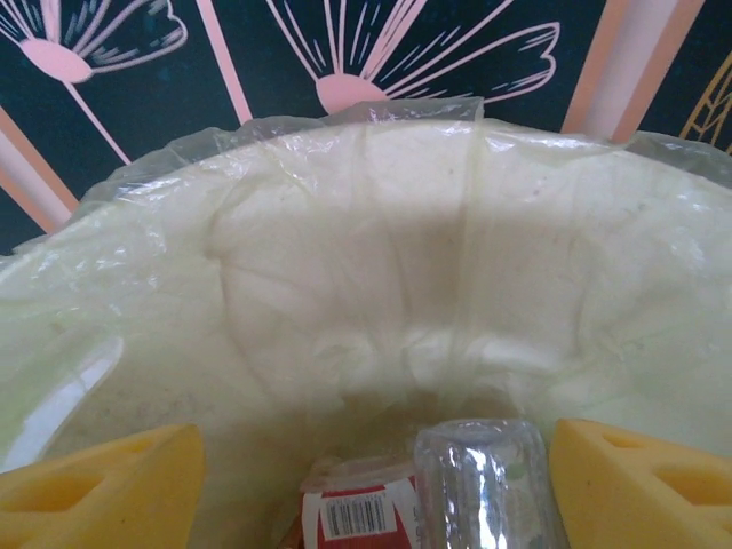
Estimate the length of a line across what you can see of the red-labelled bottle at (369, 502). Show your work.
Real size ≈ 5.7 cm
Opposite edges: (302, 502), (418, 502)
Size in pixels = 418 - 302 = 116 px
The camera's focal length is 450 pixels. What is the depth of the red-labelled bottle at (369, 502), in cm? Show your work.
Distance = focal length * real size / size in pixels = 450 * 5.7 / 116 = 22.1 cm
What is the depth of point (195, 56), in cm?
22.0
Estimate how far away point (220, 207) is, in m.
0.144
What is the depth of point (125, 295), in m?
0.140
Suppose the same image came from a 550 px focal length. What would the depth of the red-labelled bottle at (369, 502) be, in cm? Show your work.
Distance = focal length * real size / size in pixels = 550 * 5.7 / 116 = 27.0 cm
